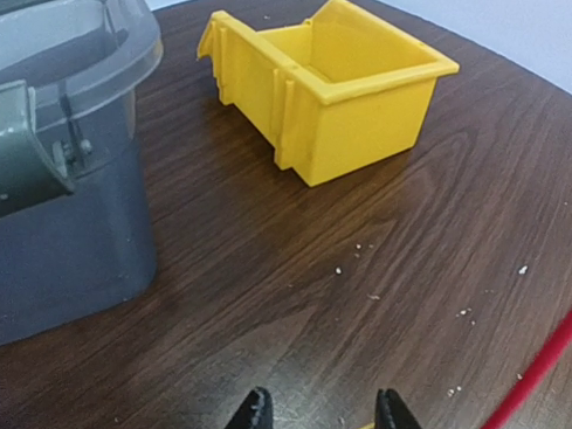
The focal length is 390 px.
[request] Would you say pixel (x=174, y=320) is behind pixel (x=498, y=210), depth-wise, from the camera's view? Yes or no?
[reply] no
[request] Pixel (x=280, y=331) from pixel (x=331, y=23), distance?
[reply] about 10.5 inches
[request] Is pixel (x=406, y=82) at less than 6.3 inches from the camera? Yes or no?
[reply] no
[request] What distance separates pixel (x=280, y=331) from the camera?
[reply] about 7.5 inches
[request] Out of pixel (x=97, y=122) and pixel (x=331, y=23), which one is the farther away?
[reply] pixel (x=331, y=23)
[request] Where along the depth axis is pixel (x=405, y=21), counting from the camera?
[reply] about 20.1 inches
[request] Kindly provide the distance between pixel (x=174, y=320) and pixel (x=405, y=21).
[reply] about 20.4 inches
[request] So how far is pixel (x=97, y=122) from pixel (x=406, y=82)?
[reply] about 7.1 inches
